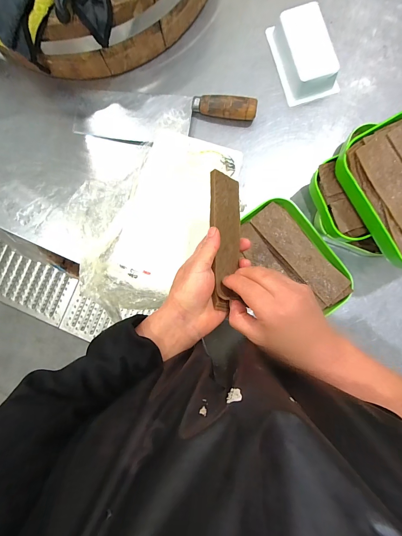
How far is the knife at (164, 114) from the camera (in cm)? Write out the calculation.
Edges: (76, 116), (252, 121)
Actual span parallel to the image plane ~ 29.2 cm
Span in pixels = sqrt((252 - 76)**2 + (121 - 116)**2) = 176 px
Focal length ~ 280 px
Depth = focal length * actual span / span in pixels = 280 * 29.2 / 176 = 46.5 cm
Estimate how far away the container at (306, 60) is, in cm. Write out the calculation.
Edges: (289, 9), (318, 99)
Actual span parallel to the image plane ~ 15.4 cm
Span in pixels = sqrt((318 - 289)**2 + (99 - 9)**2) = 95 px
Depth = focal length * actual span / span in pixels = 280 * 15.4 / 95 = 45.4 cm
